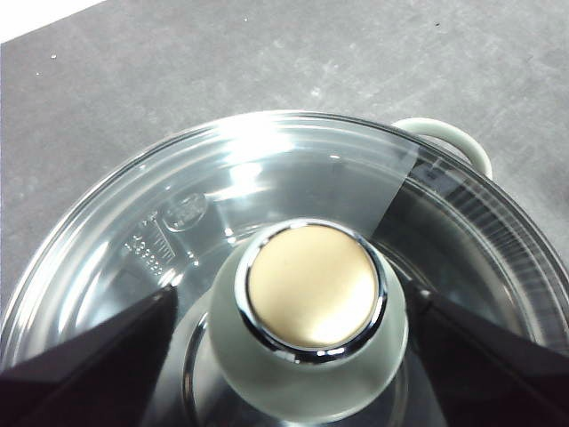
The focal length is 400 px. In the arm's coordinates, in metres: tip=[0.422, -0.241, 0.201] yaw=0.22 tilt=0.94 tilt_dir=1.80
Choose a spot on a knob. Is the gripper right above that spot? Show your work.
Knob: pixel (311, 310)
Where the gripper would land: (290, 295)
Gap right in the picture ≈ 0.006 m
Gap up in the picture ≈ -0.009 m
Picture right, in the arm's axes = (cos(yaw), sin(yaw)) = (cos(0.22), sin(0.22)) = (0.976, 0.218)
Picture up, in the arm's axes = (-sin(yaw), cos(yaw)) = (-0.218, 0.976)
Move = gap right * picture right + gap up * picture up = 0.006 * (0.976, 0.218) + (-0.009) * (-0.218, 0.976) = (0.008, -0.007) m
Target = tip + move = (0.422, -0.241) + (0.008, -0.007) = (0.430, -0.248) m
Length of the move = sqrt(0.008^2 + (-0.007)^2) = 0.011 m
Lined up (within 0.02 m)? 0.011 < 0.02, so yes
